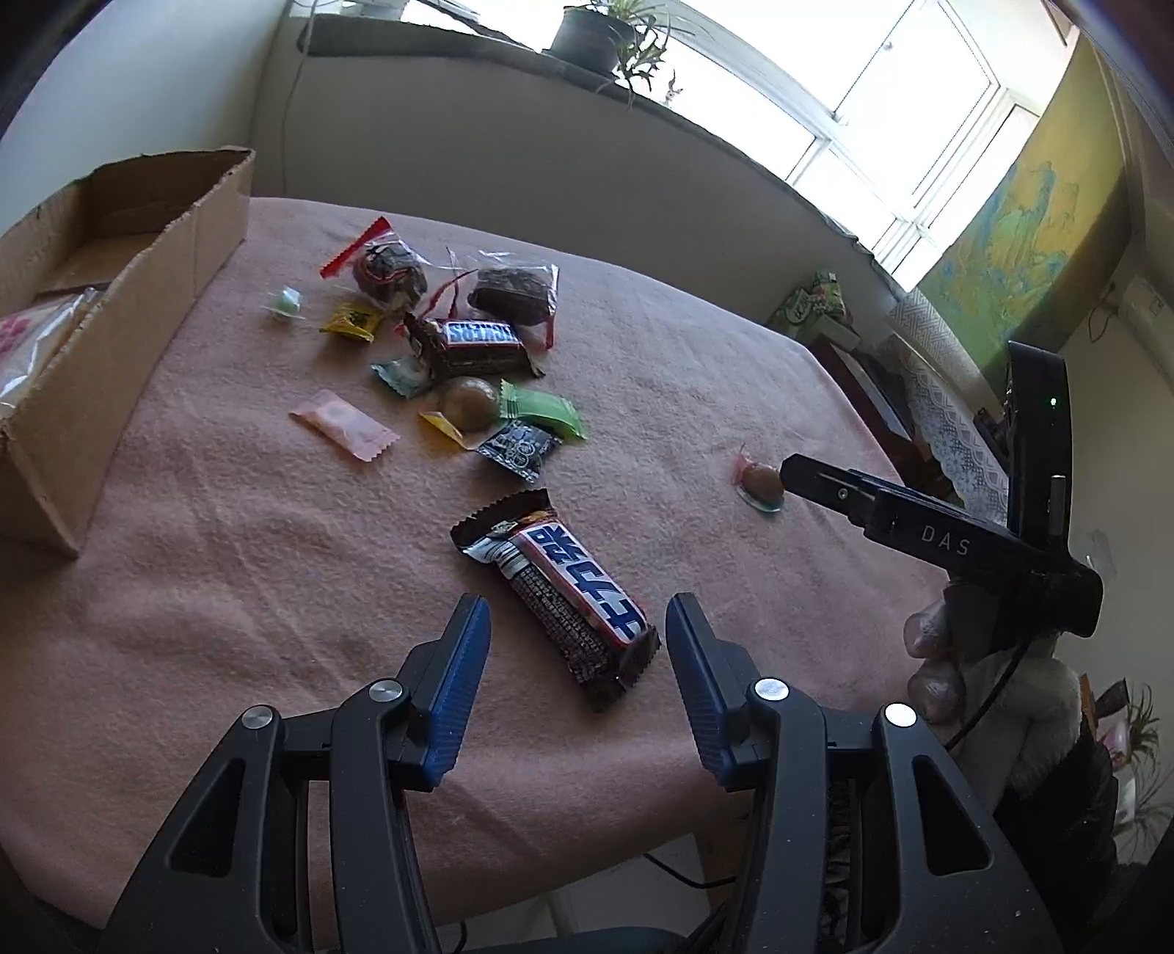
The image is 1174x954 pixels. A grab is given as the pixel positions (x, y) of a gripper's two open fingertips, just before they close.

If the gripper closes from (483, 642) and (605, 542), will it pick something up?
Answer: Yes

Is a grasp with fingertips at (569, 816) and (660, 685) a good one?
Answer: No

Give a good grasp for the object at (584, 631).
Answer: [[488, 666], [613, 542]]

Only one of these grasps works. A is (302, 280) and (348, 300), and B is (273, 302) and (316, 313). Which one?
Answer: B

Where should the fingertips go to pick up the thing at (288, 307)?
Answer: [[264, 305], [317, 321]]

